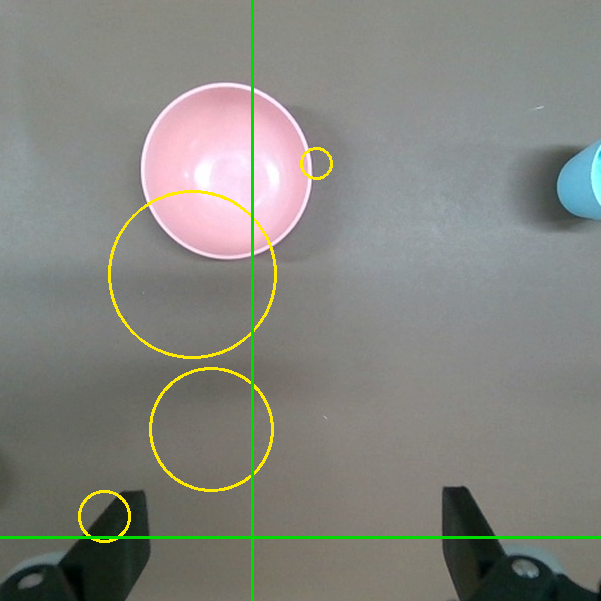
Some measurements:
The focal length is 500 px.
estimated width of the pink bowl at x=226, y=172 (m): 0.134
